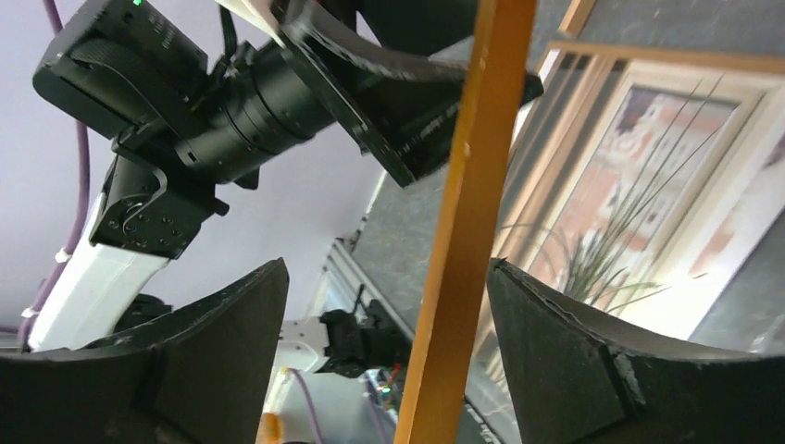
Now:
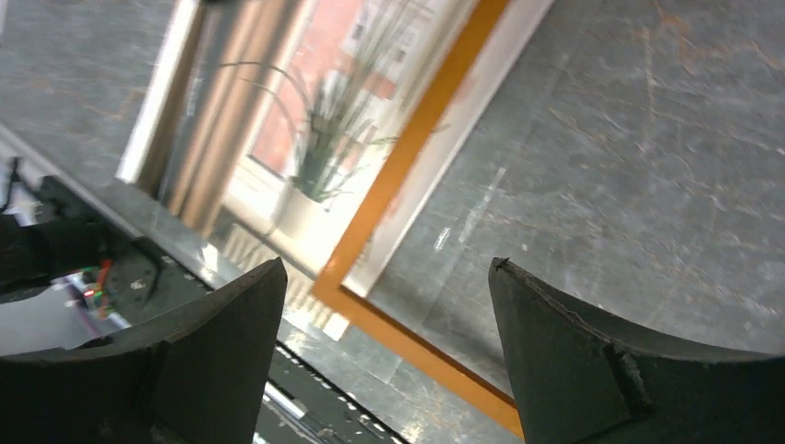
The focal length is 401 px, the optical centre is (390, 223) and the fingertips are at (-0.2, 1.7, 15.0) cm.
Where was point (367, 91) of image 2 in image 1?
[620, 244]
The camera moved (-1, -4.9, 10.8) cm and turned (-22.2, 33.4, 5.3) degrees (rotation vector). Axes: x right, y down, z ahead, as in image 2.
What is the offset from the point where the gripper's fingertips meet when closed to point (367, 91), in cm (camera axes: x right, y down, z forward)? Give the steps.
Same point in image 1: (620, 244)
Lens distortion: small, but the point shifts too little to triangulate reliably
Estimated depth ~ 33.2 cm
Right of the camera = (x - centre x) * depth / focal length = (367 - 390) * 33.2 / 401 = -1.9 cm
Down from the camera = (y - centre y) * depth / focal length = (91 - 223) * 33.2 / 401 = -10.9 cm
Offset = (right, down, depth) - fingertips = (-1.9, -10.9, 33.2) - (-0.2, 1.7, 15.0) = (-1.7, -12.6, 18.2) cm
Between the fingers? no
